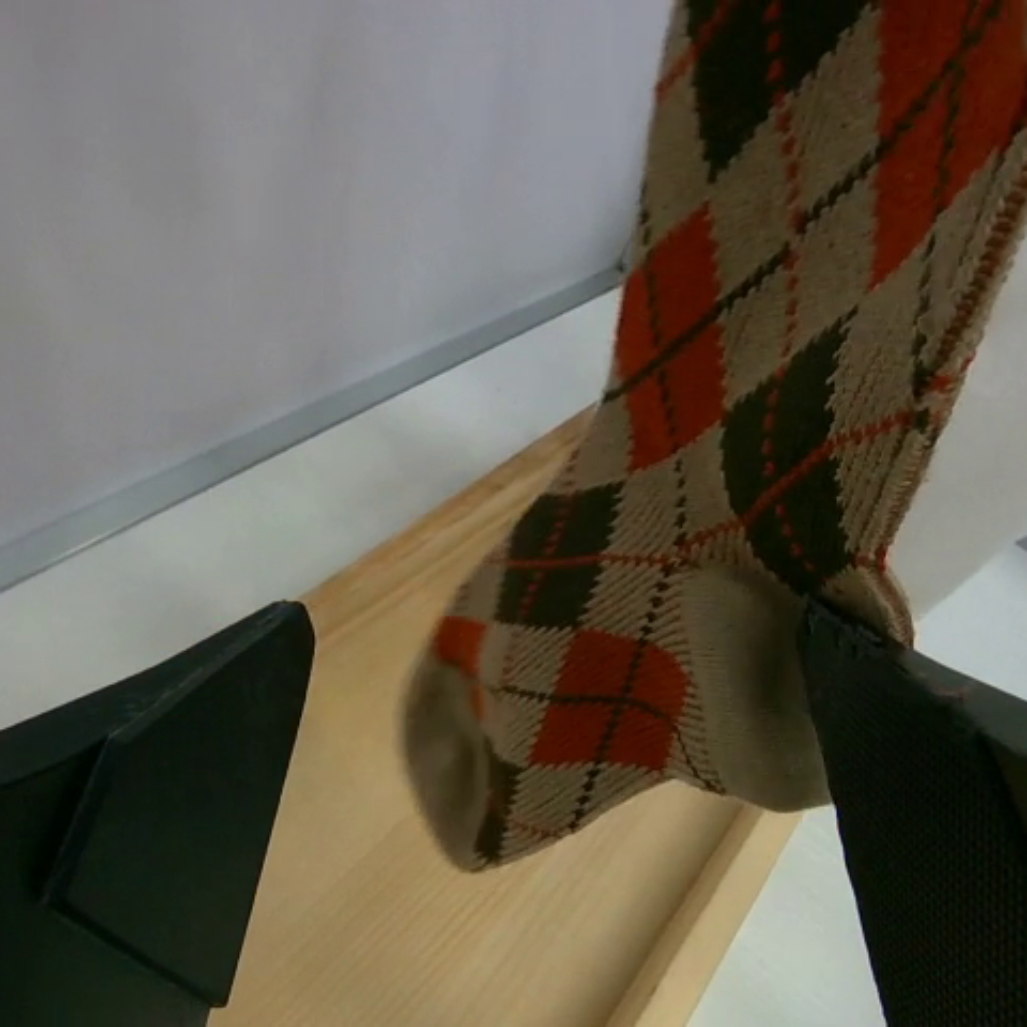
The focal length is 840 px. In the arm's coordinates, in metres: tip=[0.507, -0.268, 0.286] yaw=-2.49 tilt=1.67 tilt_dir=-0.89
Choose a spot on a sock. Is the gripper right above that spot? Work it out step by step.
Sock: pixel (850, 150)
Spot straight below the gripper: (366, 1022)
Offset right in the picture ≈ 0.018 m
Offset up in the picture ≈ 0.019 m
Picture right, in the arm's axes = (cos(yaw), sin(yaw)) = (cos(-2.49), sin(-2.49)) = (-0.795, -0.606)
Picture up, in the arm's axes = (-sin(yaw), cos(yaw)) = (0.606, -0.795)
Move = offset right · picture right + offset up · picture up = 0.018 · (-0.795, -0.606) + 0.019 · (0.606, -0.795) = (-0.003, -0.026) m
New position = tip + move = (0.507, -0.268) + (-0.003, -0.026) = (0.504, -0.294) m
Length of the move = √((-0.003)² + (-0.026)²) = 0.026 m
Lined up (within 0.02 m)? 0.026 ≥ 0.02, so no
